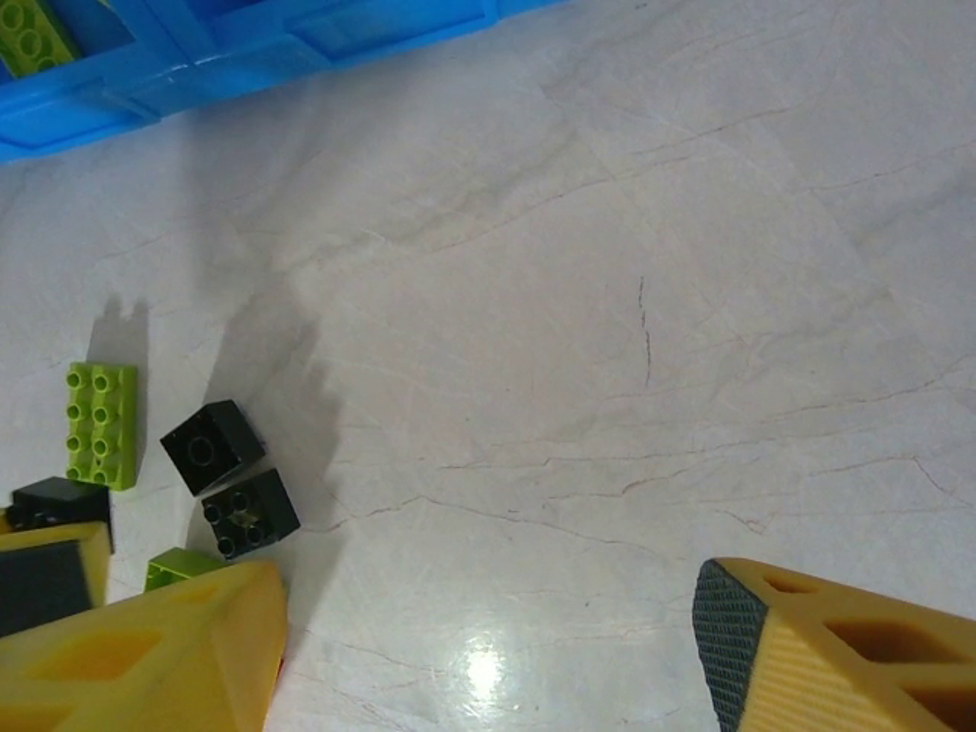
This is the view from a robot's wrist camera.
Nudging the lime eight-stud brick near column 99, row 388 sideways with fingers on its left side in the camera's view: away from the gripper or toward the gripper? -> toward the gripper
To bring the lime eight-stud brick near column 99, row 388 and the gripper together by moving only the gripper, which way should it go in the camera view: left or right? -> left
Which border of the frame, right or left, lies nearest the lime green brick near column 174, row 565? -> left
